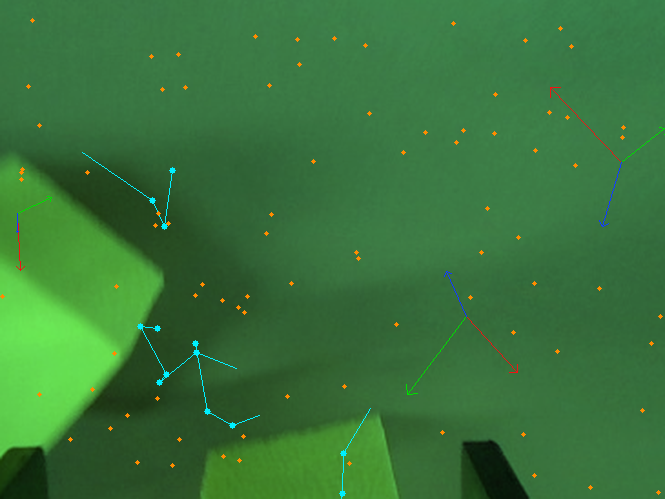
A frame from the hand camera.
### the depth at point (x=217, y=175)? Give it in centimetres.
21.7 cm

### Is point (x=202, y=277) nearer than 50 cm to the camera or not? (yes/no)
yes

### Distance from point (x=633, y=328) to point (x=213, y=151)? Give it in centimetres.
14.9 cm

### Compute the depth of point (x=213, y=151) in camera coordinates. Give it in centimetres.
21.4 cm

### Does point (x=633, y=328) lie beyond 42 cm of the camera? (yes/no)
no

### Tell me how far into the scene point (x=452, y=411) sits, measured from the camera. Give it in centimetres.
24.4 cm

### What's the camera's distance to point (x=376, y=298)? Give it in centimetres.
23.0 cm

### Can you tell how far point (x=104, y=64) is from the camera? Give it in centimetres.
20.5 cm

